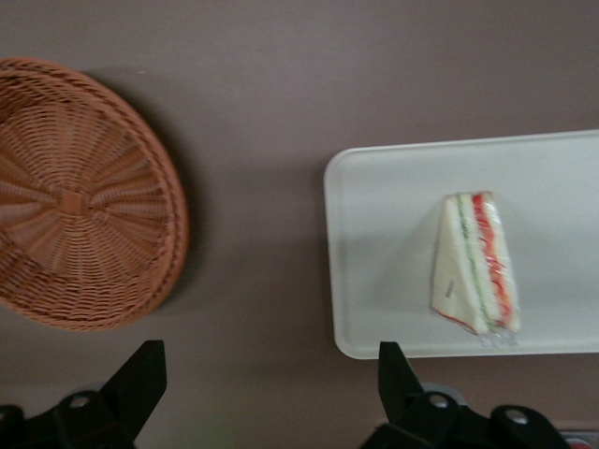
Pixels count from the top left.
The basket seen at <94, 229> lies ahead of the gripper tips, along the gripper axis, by 27 cm.
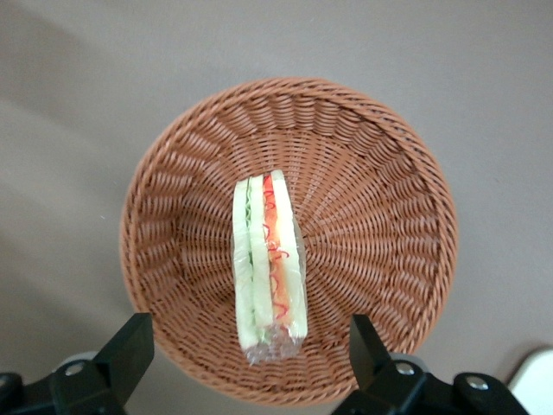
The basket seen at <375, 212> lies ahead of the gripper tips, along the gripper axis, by 17 cm.
